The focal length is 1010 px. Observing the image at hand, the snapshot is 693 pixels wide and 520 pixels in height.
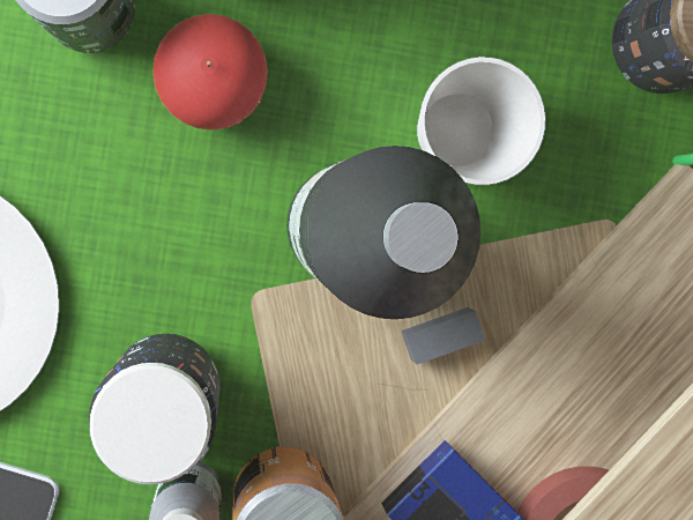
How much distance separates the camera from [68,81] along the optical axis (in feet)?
2.35

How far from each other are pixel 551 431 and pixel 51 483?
37.1 centimetres

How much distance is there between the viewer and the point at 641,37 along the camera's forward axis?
0.70 meters

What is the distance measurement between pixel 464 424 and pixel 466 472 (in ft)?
0.14

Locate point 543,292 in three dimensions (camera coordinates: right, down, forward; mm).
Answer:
(147, 25, 762)

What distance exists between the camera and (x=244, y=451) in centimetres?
74.4

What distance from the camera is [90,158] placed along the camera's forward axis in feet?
2.37

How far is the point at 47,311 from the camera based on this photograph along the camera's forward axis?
0.71 m

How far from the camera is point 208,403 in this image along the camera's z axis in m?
0.61

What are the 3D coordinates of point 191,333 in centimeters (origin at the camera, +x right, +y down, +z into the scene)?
(-11.4, 5.4, 73.6)

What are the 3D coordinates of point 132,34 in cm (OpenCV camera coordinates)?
(-15.4, -16.3, 72.0)

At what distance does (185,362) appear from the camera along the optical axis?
627 millimetres

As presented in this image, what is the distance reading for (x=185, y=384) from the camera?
600mm

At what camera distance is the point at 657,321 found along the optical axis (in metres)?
0.76
